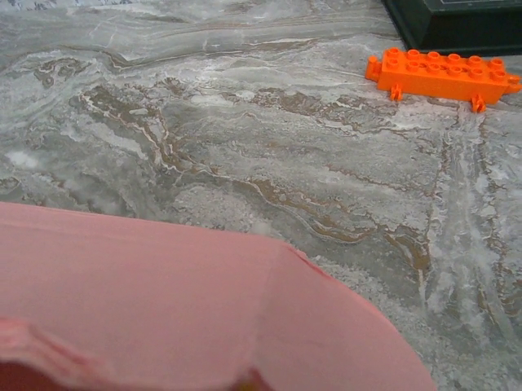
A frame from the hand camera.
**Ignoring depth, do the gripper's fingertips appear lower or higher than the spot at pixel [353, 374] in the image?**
higher

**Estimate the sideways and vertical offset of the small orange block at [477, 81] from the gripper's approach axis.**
right 17.0 cm / up 4.8 cm

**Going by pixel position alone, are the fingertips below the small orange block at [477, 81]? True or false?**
true

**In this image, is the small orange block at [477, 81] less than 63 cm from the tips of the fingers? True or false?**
true

